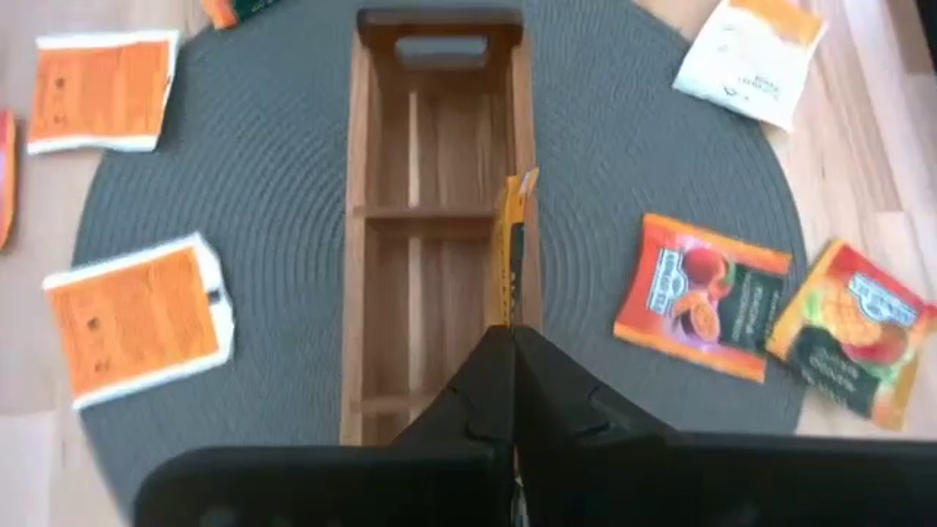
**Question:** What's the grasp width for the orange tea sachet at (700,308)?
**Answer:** about 7.4 centimetres

